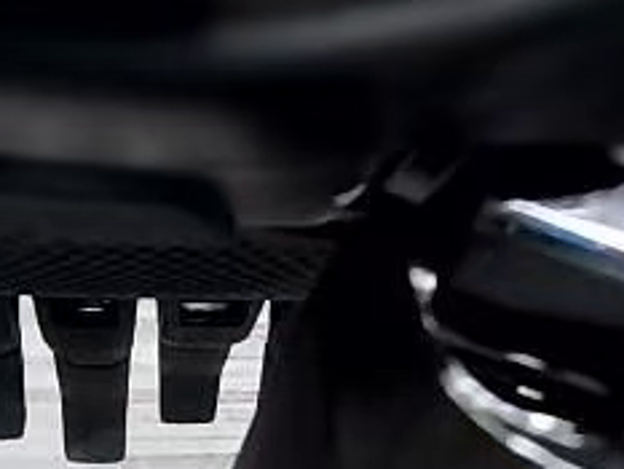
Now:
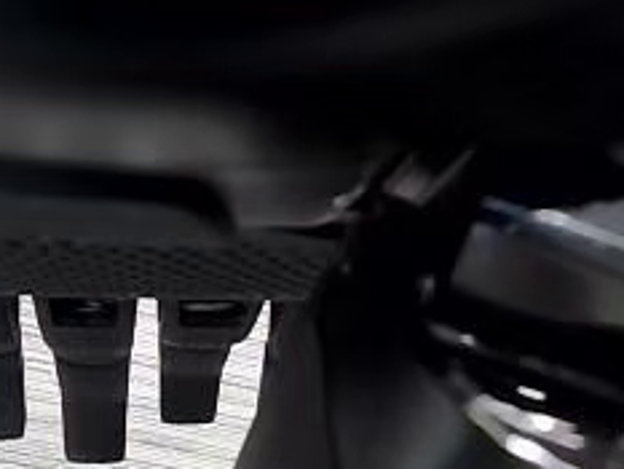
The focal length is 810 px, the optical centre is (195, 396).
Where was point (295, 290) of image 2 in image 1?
on the gripper
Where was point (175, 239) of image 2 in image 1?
on the gripper
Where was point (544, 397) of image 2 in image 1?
on the gripper
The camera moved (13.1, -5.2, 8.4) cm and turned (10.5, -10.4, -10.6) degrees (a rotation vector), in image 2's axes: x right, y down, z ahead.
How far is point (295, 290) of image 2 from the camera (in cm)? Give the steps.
Match in image 1: it moves with the camera, so can't triangulate
Depth ~ 8.4 cm
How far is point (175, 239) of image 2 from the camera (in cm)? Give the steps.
Match in image 1: it moves with the camera, so can't triangulate
Depth ~ 7.3 cm
